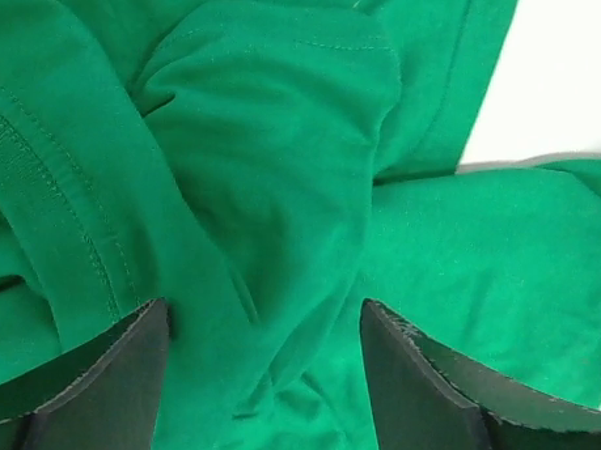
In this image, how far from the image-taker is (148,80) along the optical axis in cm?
17.0

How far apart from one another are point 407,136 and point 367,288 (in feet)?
0.200

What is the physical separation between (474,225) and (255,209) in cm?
9.3

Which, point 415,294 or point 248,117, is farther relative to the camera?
point 415,294

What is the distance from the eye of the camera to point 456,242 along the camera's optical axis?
0.683ft

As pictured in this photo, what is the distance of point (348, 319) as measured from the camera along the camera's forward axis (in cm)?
20.5

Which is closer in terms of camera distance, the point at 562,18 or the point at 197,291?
the point at 197,291

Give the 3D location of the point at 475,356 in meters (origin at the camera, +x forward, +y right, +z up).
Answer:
(0.228, 0.077, -0.058)

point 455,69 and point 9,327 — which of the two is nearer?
point 9,327

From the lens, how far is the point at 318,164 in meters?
0.183

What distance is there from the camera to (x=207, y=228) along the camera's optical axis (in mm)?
176

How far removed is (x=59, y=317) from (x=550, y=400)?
131 millimetres

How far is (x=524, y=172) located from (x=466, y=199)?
1.14 inches

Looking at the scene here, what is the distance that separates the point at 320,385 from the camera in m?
0.209

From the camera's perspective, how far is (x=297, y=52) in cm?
17.4

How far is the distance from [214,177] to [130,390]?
3.38 inches

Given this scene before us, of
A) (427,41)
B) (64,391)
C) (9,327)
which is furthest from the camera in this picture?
(427,41)

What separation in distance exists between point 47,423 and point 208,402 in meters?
0.099

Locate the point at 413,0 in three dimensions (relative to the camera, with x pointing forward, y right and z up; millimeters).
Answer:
(188, 39, 79)

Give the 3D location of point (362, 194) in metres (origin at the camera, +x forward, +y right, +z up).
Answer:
(0.188, 0.021, 0.011)

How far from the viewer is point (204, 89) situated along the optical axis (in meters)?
0.172

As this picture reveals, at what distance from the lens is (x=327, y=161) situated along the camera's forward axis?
18.4 centimetres

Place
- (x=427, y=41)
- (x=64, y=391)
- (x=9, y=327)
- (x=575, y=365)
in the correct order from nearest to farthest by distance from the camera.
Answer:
(x=64, y=391), (x=9, y=327), (x=427, y=41), (x=575, y=365)
